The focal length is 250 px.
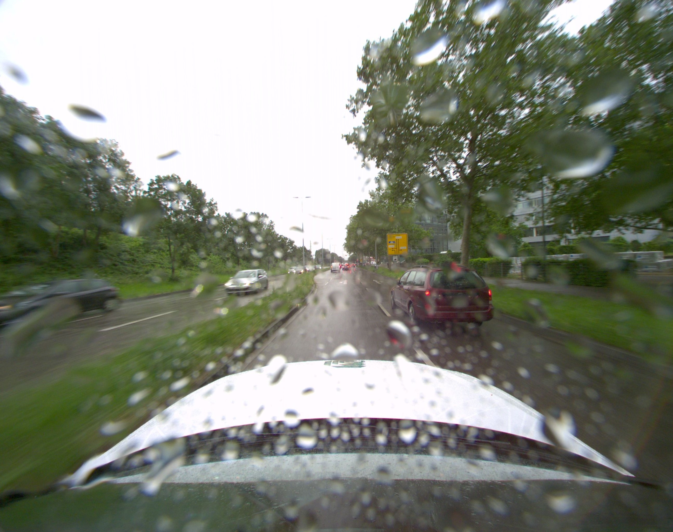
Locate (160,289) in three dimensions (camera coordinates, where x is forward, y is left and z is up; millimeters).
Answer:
(18418, 13236, -1809)

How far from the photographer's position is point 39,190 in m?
11.0

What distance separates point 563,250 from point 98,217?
58.6 metres

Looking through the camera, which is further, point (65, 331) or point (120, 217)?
point (120, 217)

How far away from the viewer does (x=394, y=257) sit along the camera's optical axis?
105ft

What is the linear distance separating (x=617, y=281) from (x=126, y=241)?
149 feet

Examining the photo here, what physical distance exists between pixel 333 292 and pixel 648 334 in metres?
11.3

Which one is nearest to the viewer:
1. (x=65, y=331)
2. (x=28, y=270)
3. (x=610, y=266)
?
(x=65, y=331)

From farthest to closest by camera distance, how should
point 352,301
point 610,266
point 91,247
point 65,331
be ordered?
point 91,247, point 610,266, point 352,301, point 65,331

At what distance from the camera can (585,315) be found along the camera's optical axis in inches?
208

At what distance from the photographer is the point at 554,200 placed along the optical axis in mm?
14249

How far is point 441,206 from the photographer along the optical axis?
1771 centimetres

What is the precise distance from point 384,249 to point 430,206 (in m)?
12.7

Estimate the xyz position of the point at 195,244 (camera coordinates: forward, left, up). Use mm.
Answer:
(22887, 13254, 1812)

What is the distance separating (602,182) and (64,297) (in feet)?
74.9

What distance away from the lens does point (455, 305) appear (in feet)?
16.4

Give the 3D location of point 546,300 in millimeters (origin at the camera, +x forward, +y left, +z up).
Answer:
(8664, -7056, -1227)

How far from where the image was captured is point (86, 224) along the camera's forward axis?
74.2 feet

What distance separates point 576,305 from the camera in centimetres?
719

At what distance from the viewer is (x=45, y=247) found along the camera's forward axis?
21.5 meters

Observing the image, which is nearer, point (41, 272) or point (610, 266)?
point (610, 266)

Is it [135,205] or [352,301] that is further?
[135,205]

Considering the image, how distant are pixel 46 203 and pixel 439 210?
23.0 m
